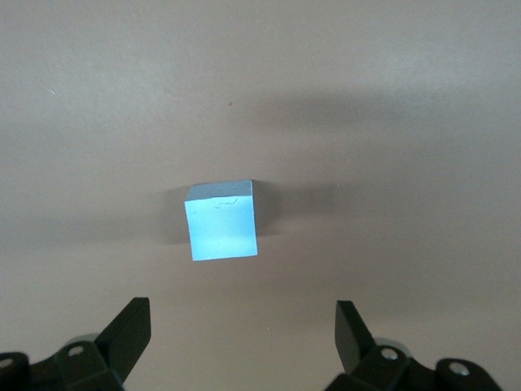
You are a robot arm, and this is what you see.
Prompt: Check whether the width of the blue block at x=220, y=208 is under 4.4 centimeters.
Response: no

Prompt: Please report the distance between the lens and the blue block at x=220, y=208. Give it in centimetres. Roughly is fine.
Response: 28

